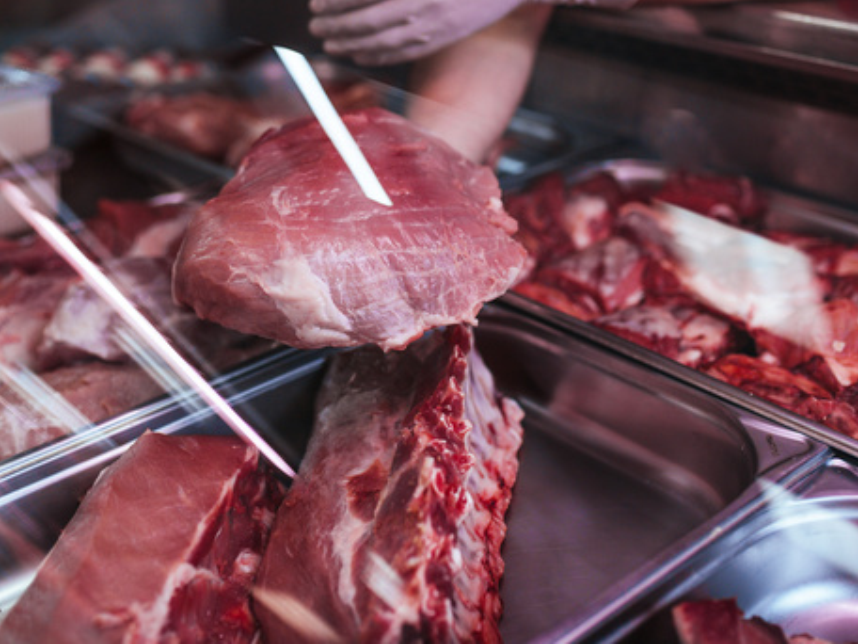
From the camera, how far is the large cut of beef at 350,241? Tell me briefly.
It's about 67.4 cm away.
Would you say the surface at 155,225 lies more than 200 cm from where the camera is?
nope
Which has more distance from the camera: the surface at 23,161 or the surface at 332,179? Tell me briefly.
The surface at 23,161 is further.
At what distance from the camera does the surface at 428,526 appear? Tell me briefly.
Around 61.7 cm.
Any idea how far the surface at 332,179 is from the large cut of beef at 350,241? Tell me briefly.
The distance is about 5.0 cm.
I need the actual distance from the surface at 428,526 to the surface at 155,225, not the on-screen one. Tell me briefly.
The distance is about 37.9 cm.
